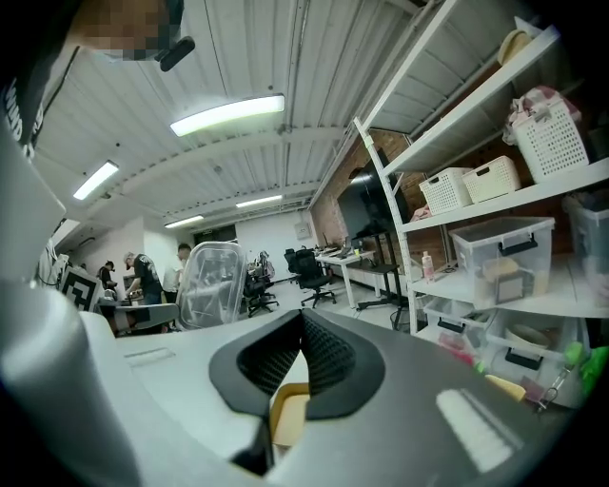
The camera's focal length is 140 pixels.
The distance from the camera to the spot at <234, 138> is 1.78 metres.
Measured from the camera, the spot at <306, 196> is 4.56 metres away.
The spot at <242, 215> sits 4.55 metres from the camera.
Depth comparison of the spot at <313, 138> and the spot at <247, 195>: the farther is the spot at <247, 195>.
